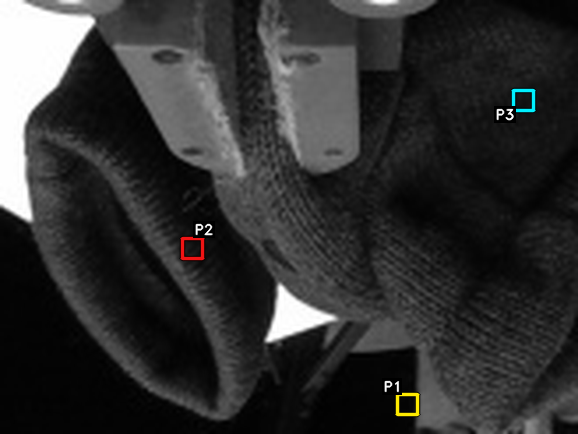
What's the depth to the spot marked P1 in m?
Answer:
1.818
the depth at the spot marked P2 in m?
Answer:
0.148
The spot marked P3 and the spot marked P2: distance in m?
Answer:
0.068
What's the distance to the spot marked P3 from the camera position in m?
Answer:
0.135
